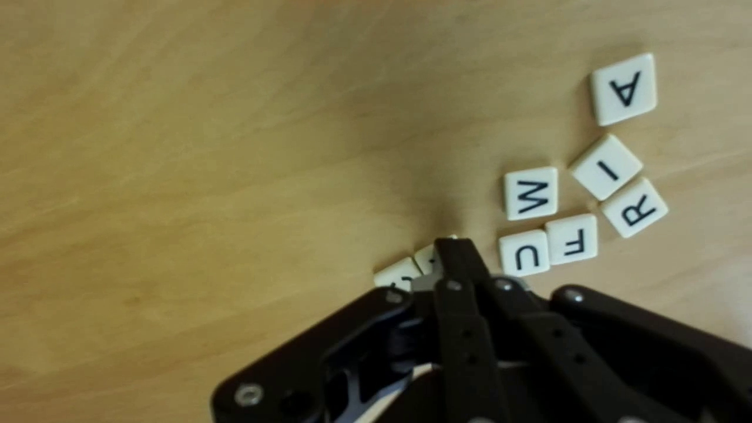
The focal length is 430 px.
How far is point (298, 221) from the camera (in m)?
0.17
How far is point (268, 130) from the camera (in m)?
0.15
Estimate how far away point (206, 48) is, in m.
0.14
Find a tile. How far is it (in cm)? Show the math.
Position in the image: (624, 89)
Edges: (616, 63), (634, 116)
Apparent size = √((634 - 616)² + (116 - 63)²) = 56 px
Physical size ≈ 1.9 cm
Distance from the camera = focal length × physical size / apparent size = 430 × 1.9 / 56 = 14.6 cm
